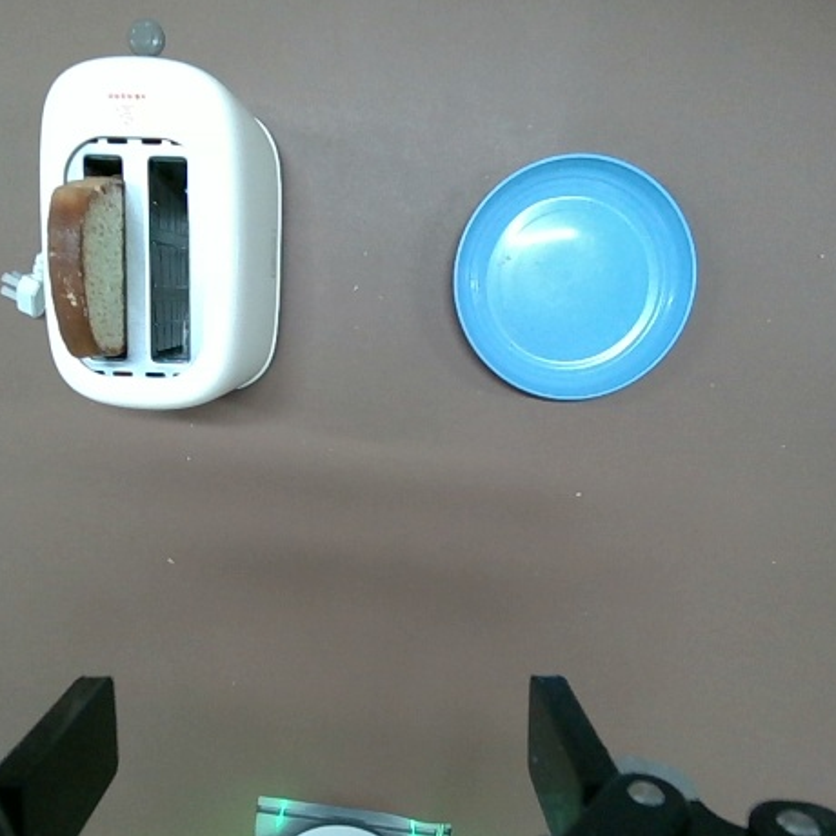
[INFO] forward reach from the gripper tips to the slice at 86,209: 0.242 metres
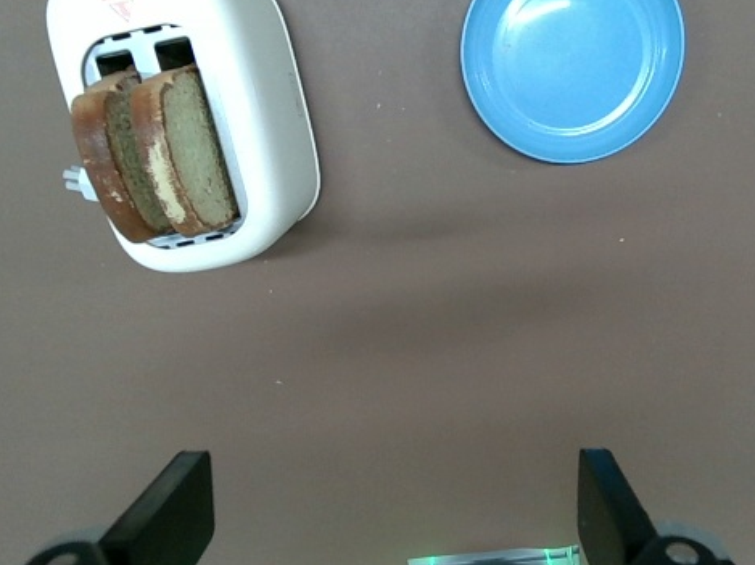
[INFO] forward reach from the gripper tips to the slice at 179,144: 0.224 metres
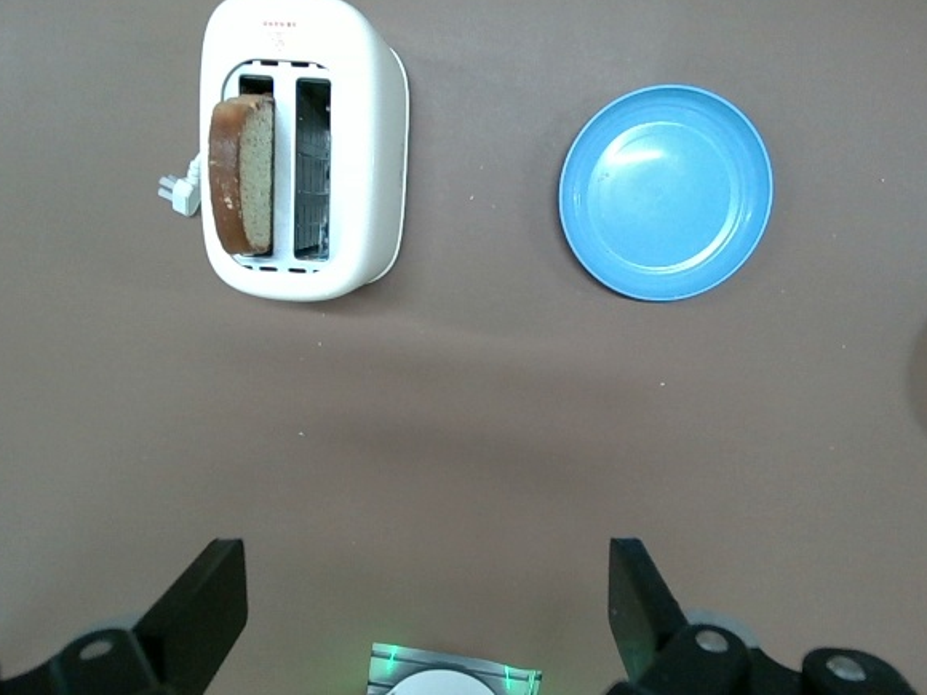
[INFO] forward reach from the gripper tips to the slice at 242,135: 0.237 metres
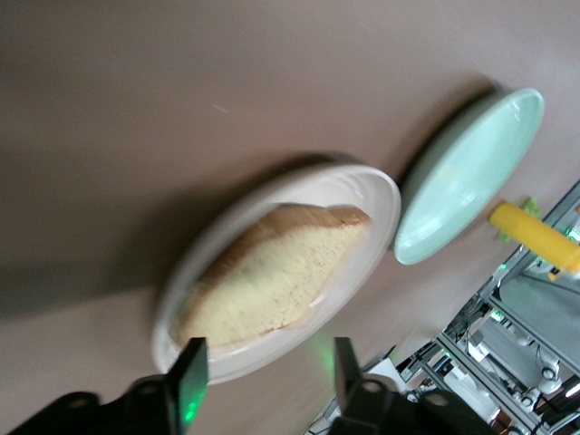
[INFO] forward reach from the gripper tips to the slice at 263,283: 0.033 metres
